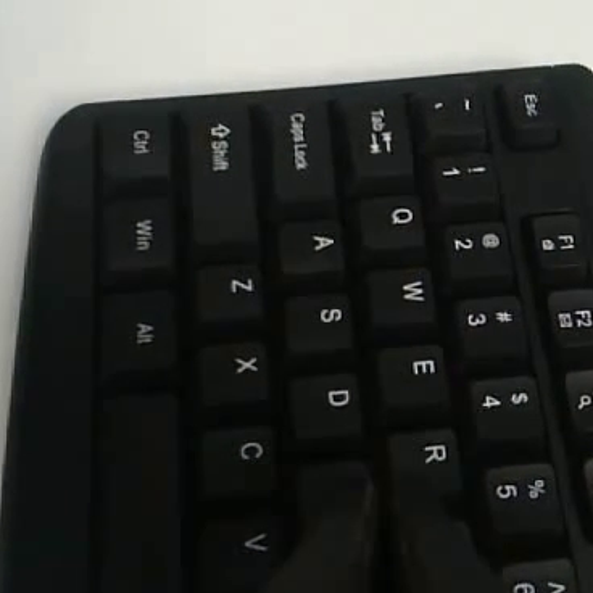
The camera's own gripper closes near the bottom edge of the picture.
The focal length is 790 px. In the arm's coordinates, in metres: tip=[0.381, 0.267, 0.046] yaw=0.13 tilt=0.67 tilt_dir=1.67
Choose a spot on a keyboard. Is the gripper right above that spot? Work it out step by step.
Keyboard: pixel (300, 294)
Going straight down, the gripper lands at: (372, 585)
Gap right in the image ≈ -0.016 m
Gap up in the image ≈ 0.061 m
Image right, in the arm's axes = (cos(yaw), sin(yaw)) = (cos(0.13), sin(0.13)) = (0.992, 0.130)
Image up, in the arm's axes = (-sin(yaw), cos(yaw)) = (-0.130, 0.992)
Move = gap right * image right + gap up * image up = -0.016 * (0.992, 0.130) + 0.061 * (-0.130, 0.992) = (-0.024, 0.058) m
Target = tip + move = (0.381, 0.267) + (-0.024, 0.058) = (0.357, 0.325) m
Length of the move = sqrt((-0.024)^2 + 0.058^2) = 0.063 m
Lined up (within 0.02 m)? 0.063 >= 0.02, so no
